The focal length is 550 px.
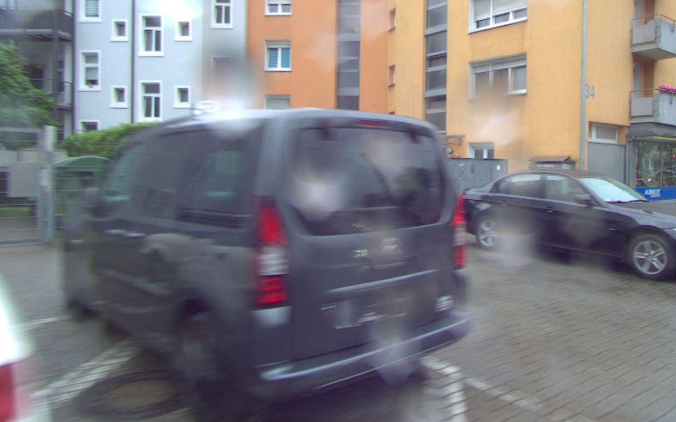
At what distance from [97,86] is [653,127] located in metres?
25.3

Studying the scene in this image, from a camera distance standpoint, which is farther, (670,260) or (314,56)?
(314,56)

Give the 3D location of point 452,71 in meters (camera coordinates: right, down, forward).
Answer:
(4.96, -5.84, 23.07)

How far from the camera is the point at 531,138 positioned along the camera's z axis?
2010 cm

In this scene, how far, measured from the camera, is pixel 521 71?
823 inches

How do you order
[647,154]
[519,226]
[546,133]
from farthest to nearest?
[647,154] → [546,133] → [519,226]

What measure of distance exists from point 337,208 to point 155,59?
26613mm

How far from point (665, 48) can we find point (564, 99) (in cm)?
542

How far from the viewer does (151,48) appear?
2708 cm

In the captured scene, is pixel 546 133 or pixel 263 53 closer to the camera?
pixel 546 133

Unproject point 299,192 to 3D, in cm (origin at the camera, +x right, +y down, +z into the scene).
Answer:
(-19, -9, 277)

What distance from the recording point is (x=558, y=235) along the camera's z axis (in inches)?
325

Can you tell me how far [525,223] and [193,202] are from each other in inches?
265

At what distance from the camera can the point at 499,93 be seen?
21.5 meters

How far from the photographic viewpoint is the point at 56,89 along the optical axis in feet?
95.5

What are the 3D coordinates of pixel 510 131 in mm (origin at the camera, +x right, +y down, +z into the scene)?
(6771, -2974, 20842)

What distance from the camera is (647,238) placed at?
283 inches

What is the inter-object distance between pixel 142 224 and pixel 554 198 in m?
8.13

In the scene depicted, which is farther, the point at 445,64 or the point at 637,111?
the point at 445,64

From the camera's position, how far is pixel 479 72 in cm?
2265

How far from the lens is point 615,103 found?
64.4 ft

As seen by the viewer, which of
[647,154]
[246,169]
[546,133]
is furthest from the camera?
[647,154]

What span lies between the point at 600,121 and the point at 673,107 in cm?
344
